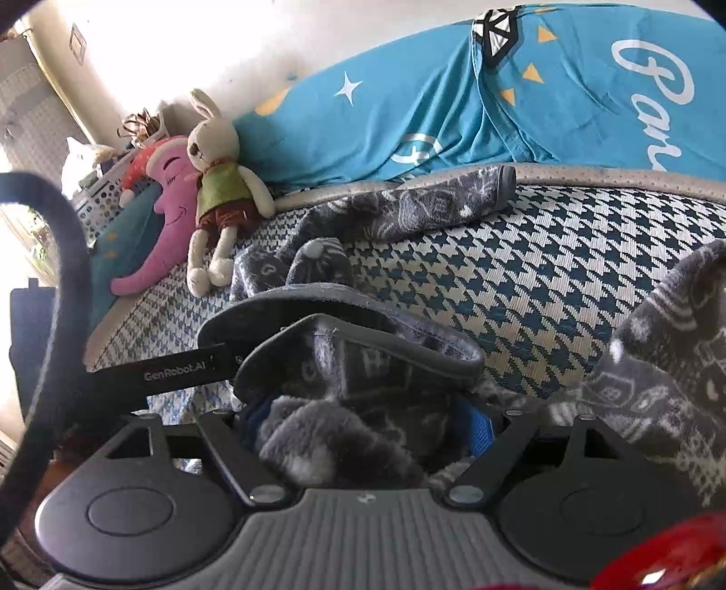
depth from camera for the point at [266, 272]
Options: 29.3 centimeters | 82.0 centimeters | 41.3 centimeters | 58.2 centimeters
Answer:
29.3 centimeters
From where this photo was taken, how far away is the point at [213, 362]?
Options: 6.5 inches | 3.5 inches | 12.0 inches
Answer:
6.5 inches
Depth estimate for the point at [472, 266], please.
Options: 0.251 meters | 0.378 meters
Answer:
0.251 meters
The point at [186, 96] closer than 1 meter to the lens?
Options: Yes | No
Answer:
Yes
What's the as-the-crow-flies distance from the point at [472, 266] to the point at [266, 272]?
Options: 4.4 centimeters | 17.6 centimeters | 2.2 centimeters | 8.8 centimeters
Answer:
17.6 centimeters
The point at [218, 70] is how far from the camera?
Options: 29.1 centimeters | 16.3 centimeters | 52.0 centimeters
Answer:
52.0 centimeters
